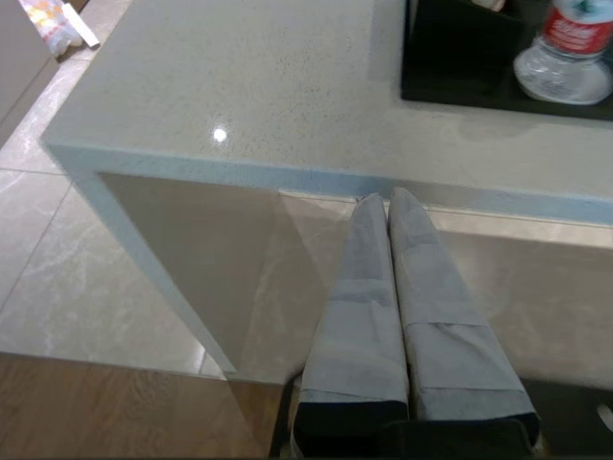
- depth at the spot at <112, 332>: 48.9 inches
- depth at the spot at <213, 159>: 17.3 inches
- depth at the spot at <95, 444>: 43.3 inches
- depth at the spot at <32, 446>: 43.8 inches
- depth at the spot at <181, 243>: 28.7 inches
